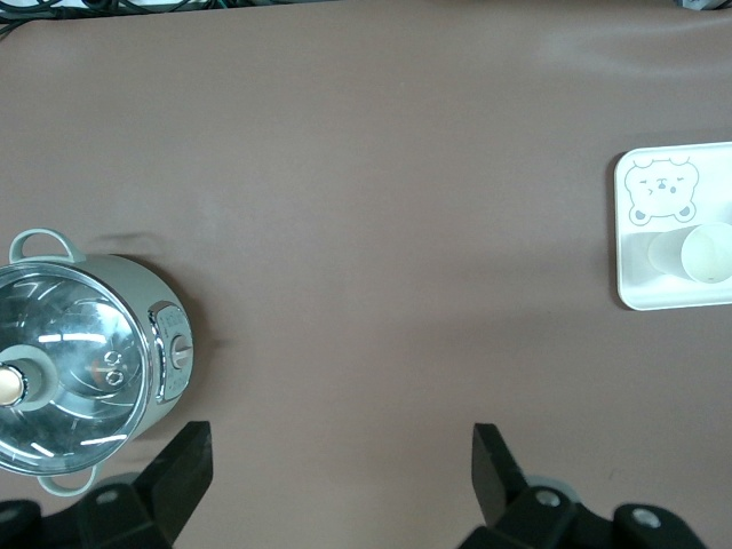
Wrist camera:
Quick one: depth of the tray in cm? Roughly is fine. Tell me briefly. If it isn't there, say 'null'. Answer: Roughly 62 cm.
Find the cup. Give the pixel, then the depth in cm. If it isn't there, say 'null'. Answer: (706, 252), 54 cm
